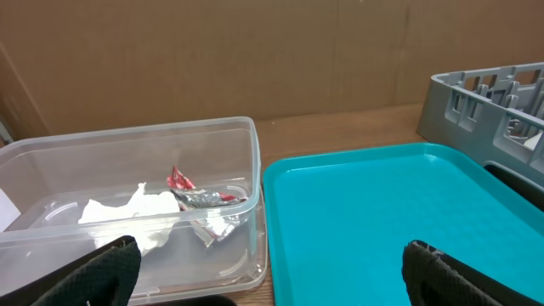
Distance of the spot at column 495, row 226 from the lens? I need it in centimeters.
30.6 cm or so.
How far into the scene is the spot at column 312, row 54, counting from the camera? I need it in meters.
It's about 0.562 m away.
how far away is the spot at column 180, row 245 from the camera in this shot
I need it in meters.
The spot at column 180, row 245 sits about 0.256 m away.
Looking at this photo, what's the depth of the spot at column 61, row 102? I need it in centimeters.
Its depth is about 59.5 cm.
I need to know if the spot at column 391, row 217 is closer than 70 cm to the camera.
yes
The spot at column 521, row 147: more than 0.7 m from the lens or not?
no
